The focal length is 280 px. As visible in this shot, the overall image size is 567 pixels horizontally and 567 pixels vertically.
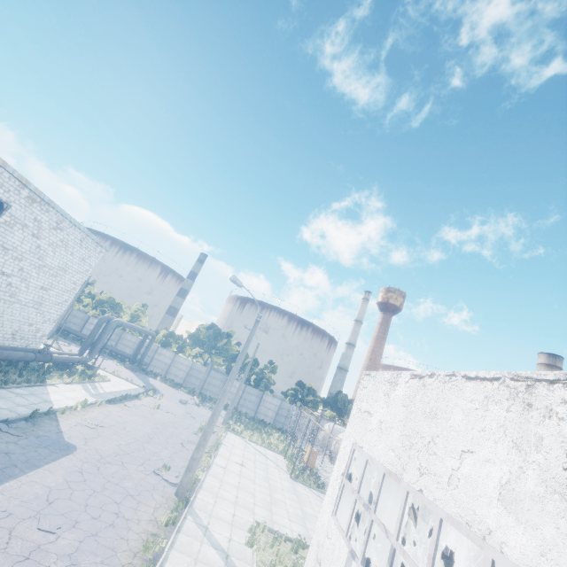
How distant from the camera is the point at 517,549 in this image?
13.2ft

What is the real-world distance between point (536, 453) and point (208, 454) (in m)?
18.8

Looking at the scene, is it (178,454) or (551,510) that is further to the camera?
(178,454)

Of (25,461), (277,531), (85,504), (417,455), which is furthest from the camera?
(277,531)

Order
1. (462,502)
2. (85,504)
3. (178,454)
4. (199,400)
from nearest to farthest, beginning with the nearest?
1. (462,502)
2. (85,504)
3. (178,454)
4. (199,400)

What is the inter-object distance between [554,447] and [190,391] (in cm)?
4040

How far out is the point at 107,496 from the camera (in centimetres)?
1051

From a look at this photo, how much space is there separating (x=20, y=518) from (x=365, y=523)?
10756mm

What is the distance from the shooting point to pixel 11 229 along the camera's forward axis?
63.1 ft

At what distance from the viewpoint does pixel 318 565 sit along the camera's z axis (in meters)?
9.43

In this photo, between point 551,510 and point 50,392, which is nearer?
point 551,510

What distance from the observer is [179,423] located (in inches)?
918

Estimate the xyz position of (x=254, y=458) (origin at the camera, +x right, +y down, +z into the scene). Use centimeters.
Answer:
(-230, 1400, 2269)

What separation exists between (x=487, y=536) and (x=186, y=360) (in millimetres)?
43044

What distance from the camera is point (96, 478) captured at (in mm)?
11258

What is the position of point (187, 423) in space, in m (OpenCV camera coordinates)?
(-8.24, 11.96, 24.30)

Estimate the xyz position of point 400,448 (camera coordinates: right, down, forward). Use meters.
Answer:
(3.18, 4.48, 7.69)

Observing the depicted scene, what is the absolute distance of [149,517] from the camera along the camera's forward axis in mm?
10352

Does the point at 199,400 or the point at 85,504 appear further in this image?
the point at 199,400

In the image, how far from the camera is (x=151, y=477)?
13.1m

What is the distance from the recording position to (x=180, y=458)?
16578 mm

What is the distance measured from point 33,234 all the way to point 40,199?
2.63 metres

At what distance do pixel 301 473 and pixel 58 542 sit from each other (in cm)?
1985
